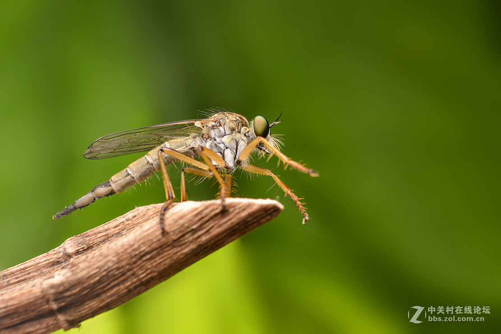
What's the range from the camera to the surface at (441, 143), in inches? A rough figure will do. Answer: The depth at the surface at (441, 143) is 1 in.
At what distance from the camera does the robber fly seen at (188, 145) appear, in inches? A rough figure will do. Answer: Along the camera's viewing axis, the robber fly seen at (188, 145) is 1 in out.
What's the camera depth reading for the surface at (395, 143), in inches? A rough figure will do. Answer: Measured from the camera, the surface at (395, 143) is 1 in away.
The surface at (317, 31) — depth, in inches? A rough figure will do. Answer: The z-distance from the camera to the surface at (317, 31) is 1 in.
